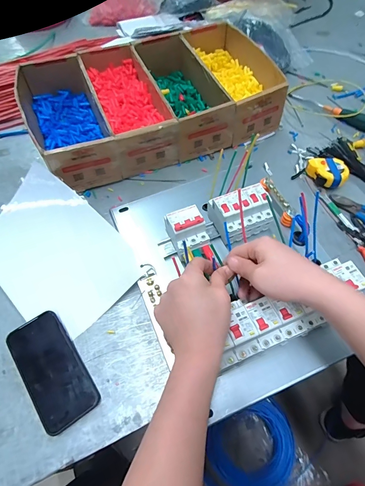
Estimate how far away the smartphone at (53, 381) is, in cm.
44.3
